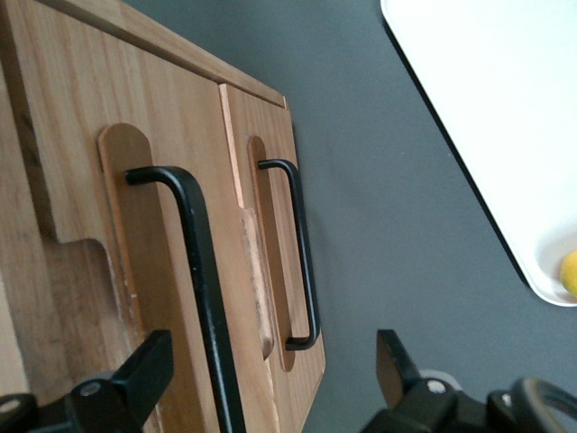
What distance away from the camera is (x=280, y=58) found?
406 mm

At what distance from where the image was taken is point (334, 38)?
383mm

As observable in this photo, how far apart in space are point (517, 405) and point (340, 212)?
333 mm

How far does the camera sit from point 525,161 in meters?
0.343

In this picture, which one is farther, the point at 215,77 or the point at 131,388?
the point at 215,77

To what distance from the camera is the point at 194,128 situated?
0.722ft

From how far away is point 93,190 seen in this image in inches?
5.66

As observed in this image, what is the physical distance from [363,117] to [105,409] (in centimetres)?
36.4

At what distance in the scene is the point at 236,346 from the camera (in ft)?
0.786

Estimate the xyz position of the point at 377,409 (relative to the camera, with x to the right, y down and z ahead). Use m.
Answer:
(0.108, 0.246, 0.441)

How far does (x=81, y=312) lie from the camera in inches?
5.42

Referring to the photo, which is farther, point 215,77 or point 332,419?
point 332,419

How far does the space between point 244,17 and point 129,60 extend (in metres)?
0.287

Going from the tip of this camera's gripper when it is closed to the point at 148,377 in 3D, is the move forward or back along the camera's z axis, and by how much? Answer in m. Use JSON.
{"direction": "back", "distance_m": 0.037}

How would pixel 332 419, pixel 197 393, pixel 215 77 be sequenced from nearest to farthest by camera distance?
pixel 197 393 → pixel 215 77 → pixel 332 419

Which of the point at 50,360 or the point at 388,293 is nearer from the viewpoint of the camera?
the point at 50,360

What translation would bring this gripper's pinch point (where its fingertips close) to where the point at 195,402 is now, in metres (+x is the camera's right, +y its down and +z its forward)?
(-0.041, 0.044, 0.026)

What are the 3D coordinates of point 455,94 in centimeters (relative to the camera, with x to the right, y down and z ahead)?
(16.6, -12.5, 35.2)

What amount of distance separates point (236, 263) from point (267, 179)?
0.088 metres

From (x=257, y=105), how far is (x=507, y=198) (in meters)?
0.268

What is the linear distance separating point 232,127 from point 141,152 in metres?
0.100

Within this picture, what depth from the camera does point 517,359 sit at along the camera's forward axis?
14.91 inches

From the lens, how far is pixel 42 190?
12.5 centimetres

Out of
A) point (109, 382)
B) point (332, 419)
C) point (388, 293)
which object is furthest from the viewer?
point (332, 419)

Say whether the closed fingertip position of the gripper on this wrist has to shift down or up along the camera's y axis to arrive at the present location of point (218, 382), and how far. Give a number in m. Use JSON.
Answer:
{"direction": "down", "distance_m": 0.022}

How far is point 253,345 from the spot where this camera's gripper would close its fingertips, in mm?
118

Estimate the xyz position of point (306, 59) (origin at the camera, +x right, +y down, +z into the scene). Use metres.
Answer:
(0.016, -0.180, 0.397)
